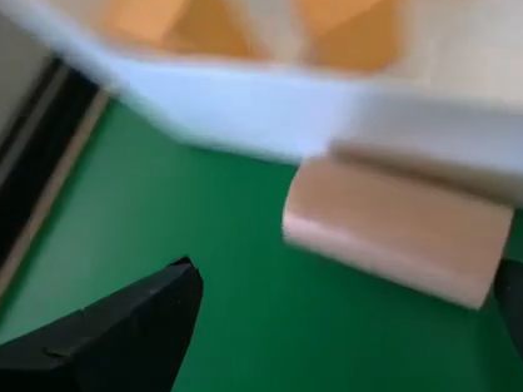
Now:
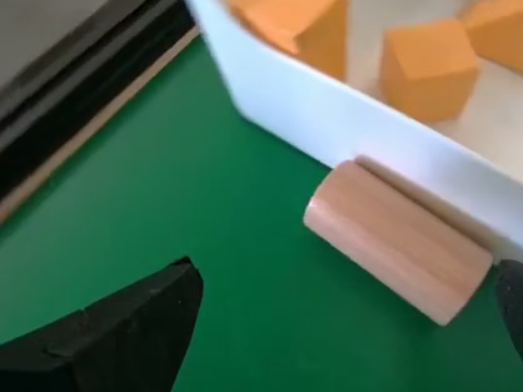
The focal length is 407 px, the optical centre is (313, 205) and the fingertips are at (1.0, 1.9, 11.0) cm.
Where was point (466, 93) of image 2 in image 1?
[396, 24]
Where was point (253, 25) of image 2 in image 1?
[130, 34]
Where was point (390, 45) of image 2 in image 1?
[301, 4]
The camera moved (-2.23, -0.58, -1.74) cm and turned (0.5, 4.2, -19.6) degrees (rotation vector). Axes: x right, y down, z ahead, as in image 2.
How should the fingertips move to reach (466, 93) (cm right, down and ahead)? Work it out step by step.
Match in image 1: (396, 24)
Lens distortion: small
Without the rotation = (396, 24) rotated by (-0.5, -4.2, 19.6) degrees = (420, 64)
Parallax in x = 420 - 466 = -46 px
Pixels from centre = 420 - 313 = 107 px
Depth = (focal length * move right - pixels from centre * move ahead) / parallax = (407 * (-2.23) - 107 * (-1.74)) / (-46) = (-907.61 - (-186.18)) / (-46) = -721.43 / (-46) = 15.7 cm
Right of the camera = (x - centre x) * depth / focal length = (466 - 313) * 15.7 / 407 = 5.9 cm
Down from the camera = (y - centre y) * depth / focal length = (93 - 205) * 15.7 / 407 = -4.3 cm
From the fingertips = (right, down, depth) - fingertips = (5.9, -4.3, 15.7) - (1.0, 1.9, 11.0) = (4.9, -6.2, 4.7) cm
If I closed now, would that point be between the fingertips? no
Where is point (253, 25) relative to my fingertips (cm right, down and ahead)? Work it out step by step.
Match in image 1: (130, 34)
Lens distortion: small
Without the rotation = (130, 34) rotated by (-0.5, -4.2, 19.6) degrees = (165, -25)
Parallax in x = 165 - 253 = -88 px
Pixels from centre = 165 - 313 = -148 px
Depth = (focal length * move right - pixels from centre * move ahead) / parallax = (407 * (-2.23) - (-148) * (-1.74)) / (-88) = (-907.61 - 257.52) / (-88) = -1165.13 / (-88) = 13.2 cm
Right of the camera = (x - centre x) * depth / focal length = (253 - 313) * 13.2 / 407 = -1.9 cm
Down from the camera = (y - centre y) * depth / focal length = (25 - 205) * 13.2 / 407 = -5.8 cm
From the fingertips = (right, down, depth) - fingertips = (-1.9, -5.8, 13.2) - (1.0, 1.9, 11.0) = (-2.9, -7.7, 2.2) cm
If I closed now, would that point be between the fingertips? no
